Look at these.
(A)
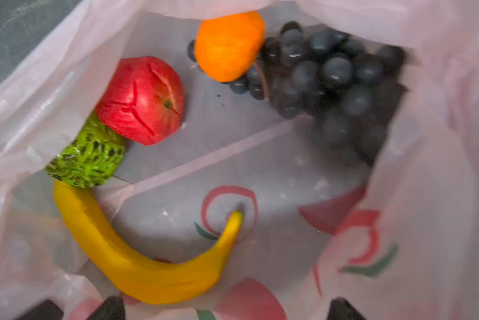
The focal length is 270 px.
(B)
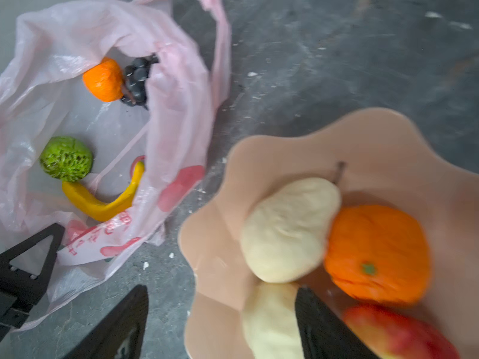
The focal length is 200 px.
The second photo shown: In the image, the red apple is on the right.
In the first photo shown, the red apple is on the left.
